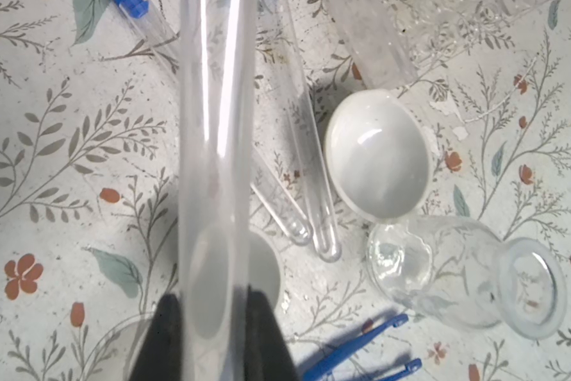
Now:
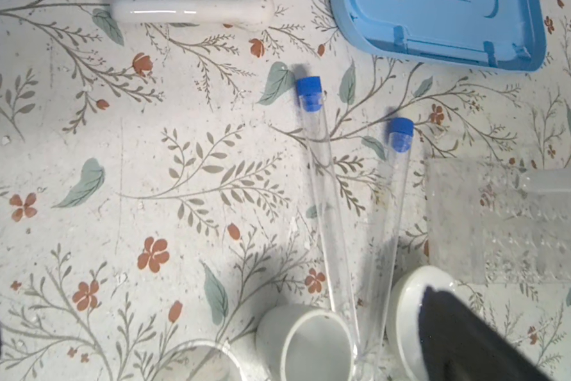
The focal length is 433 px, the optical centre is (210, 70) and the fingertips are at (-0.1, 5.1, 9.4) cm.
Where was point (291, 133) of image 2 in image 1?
[132, 51]
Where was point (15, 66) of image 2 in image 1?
out of view
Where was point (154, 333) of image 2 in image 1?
[63, 349]
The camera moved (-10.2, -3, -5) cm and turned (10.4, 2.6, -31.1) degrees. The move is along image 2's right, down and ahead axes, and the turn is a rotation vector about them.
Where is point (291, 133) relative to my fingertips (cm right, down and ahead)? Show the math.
In image 1: (132, 51)
Lens distortion: small
Corrected for the turn = (132, 51) rotated by (-10.4, -2.6, 31.1) degrees = (113, 83)
Disparity in x = 113 - 291 = -178 px
Pixels from centre = 113 - 210 = -97 px
Depth = (focal length * move right - pixels from centre * move ahead) / disparity = (433 * (-10.2) - (-97) * (-5)) / (-178) = (-4416.6 - 485) / (-178) = -4901.6 / (-178) = 27.5 cm
Right of the camera: about 5.1 cm
Down from the camera: about 3.7 cm
From the fingertips = (right, down, depth) - fingertips = (5.1, 3.7, 27.5) - (-0.1, 5.1, 9.4) = (5.2, -1.4, 18.1) cm
Between the fingers? no
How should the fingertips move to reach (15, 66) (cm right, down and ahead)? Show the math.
In image 1: out of view, so can't triangulate
Depth: about 21.1 cm
Right of the camera = (x - centre x) * depth / focal length = (15 - 210) * 21.1 / 433 = -9.5 cm
Down from the camera = (y - centre y) * depth / focal length = (66 - 70) * 21.1 / 433 = -0.2 cm
From the fingertips = (right, down, depth) - fingertips = (-9.5, -0.2, 21.1) - (-0.1, 5.1, 9.4) = (-9.4, -5.3, 11.7) cm
Between the fingers? no
